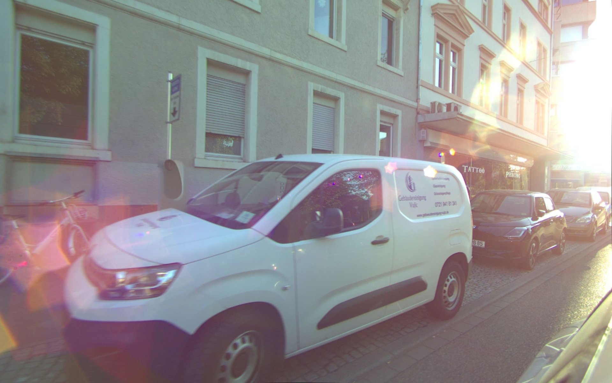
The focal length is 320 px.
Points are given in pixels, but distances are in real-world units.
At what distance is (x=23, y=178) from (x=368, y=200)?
507cm

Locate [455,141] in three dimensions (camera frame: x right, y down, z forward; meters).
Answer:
(6.35, -1.82, 13.05)

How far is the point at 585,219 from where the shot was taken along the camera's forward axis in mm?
9886

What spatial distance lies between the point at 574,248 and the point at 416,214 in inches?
310

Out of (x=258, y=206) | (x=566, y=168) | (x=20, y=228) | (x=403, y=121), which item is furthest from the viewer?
(x=566, y=168)

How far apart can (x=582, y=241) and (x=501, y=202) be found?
150 inches

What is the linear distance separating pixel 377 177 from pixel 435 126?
10.6 meters

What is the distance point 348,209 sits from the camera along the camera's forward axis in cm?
320

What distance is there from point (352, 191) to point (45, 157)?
4.74 m

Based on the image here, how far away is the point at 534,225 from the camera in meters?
6.14

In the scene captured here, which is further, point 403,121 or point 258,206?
point 403,121

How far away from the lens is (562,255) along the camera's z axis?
7.38m

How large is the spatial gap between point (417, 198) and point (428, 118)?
899cm

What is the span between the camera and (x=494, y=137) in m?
14.6

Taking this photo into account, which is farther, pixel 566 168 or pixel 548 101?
pixel 566 168

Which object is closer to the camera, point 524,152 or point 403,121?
point 403,121

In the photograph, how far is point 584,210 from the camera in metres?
9.89

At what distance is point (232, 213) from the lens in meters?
2.47

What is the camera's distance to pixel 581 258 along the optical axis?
7.23 metres

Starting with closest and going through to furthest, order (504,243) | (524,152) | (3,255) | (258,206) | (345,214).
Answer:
(258,206)
(345,214)
(3,255)
(504,243)
(524,152)

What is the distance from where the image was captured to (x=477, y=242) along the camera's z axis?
6271 mm

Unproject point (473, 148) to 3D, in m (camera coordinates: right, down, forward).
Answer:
(7.69, -1.71, 14.18)

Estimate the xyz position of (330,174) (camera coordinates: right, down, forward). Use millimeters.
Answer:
(233, -109, 2631)
